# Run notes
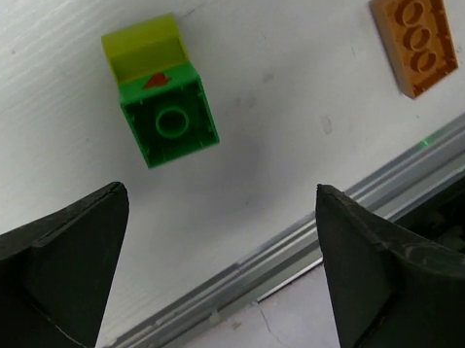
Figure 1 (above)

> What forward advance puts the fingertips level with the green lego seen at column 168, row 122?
0.026 metres
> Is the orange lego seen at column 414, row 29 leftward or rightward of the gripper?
right
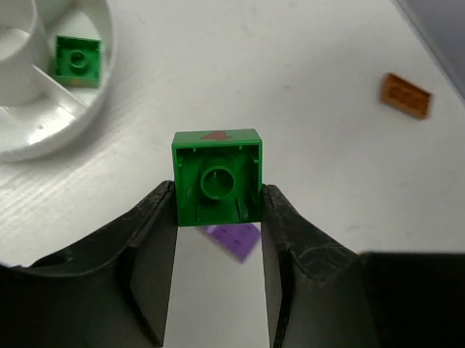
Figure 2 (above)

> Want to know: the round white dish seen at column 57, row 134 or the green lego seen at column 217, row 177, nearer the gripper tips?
the green lego
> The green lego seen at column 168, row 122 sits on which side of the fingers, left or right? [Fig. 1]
left
